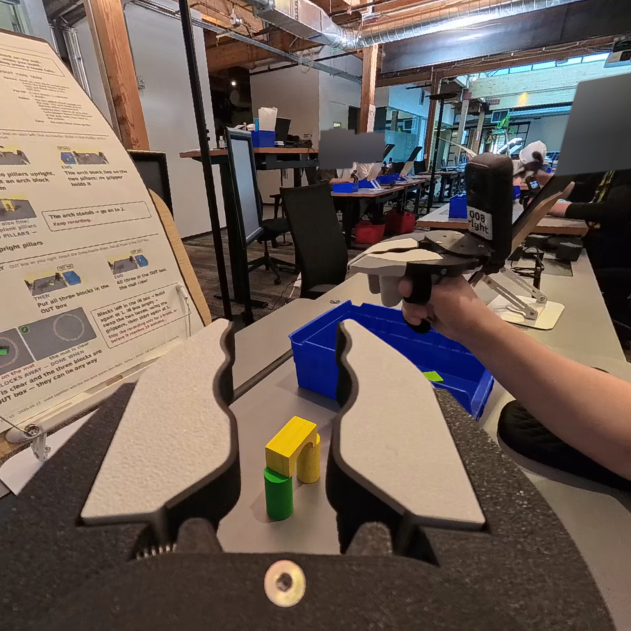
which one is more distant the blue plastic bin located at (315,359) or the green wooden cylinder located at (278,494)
blue plastic bin
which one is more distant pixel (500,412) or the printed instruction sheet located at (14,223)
pixel (500,412)
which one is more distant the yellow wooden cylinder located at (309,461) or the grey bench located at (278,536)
yellow wooden cylinder
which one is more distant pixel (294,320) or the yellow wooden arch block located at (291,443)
pixel (294,320)
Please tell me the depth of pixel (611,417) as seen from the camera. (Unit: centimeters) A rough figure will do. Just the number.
40
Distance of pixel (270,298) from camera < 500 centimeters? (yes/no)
Yes
